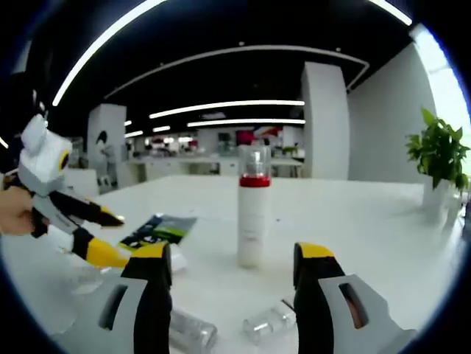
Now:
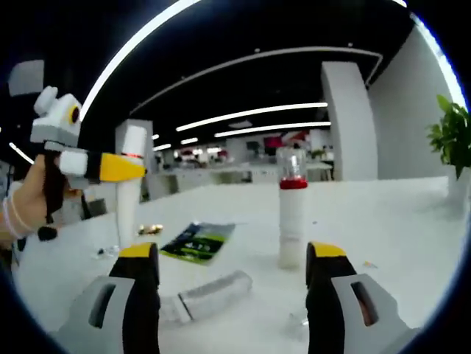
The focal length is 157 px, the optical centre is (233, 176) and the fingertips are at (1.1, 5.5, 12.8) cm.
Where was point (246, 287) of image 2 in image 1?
[203, 288]
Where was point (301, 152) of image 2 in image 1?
[266, 150]
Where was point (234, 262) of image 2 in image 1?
[192, 259]
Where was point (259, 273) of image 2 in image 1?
[217, 272]
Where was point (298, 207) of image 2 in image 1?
[257, 206]
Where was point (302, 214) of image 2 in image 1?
[261, 214]
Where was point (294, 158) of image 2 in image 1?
[257, 155]
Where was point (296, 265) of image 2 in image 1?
[254, 265]
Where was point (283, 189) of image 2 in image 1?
[243, 187]
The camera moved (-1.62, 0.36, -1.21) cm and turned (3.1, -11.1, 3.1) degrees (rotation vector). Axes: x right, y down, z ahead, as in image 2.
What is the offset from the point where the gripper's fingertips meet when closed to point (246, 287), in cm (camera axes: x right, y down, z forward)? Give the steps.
Match in image 1: (203, 288)
Lens distortion: noticeable, but triangulation still works here
Without the rotation = (203, 288) rotated by (-3.1, 11.1, -3.1) degrees = (240, 300)
Parallax in y = 300 - 287 = 13 px
Pixels from centre = 300 - 176 = 124 px
Depth = (focal length * move down - pixels from centre * move ahead) / parallax = (157 * 0.36 - 124 * (-1.21)) / 13 = (56.52 - (-150.04)) / 13 = 206.56 / 13 = 15.9 cm
Right of the camera: about 1.6 cm
Down from the camera: about 13.9 cm
From the fingertips = (right, down, depth) - fingertips = (1.6, 13.9, 15.9) - (1.1, 5.5, 12.8) = (0.5, 8.4, 3.1) cm
Between the fingers? no
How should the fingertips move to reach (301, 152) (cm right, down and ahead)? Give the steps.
Match in image 1: (266, 150)
Lens distortion: small
Without the rotation = (266, 150) rotated by (-3.1, 11.1, -3.1) degrees = (298, 155)
Parallax in x = 298 - 301 = -3 px, too small to triangulate
Depth by eye: about 18.3 cm
Right of the camera: about 8.6 cm
Down from the camera: about -3.1 cm
From the fingertips = (right, down, depth) - fingertips = (8.6, -3.1, 18.3) - (1.1, 5.5, 12.8) = (7.5, -8.6, 5.5) cm
Between the fingers? no
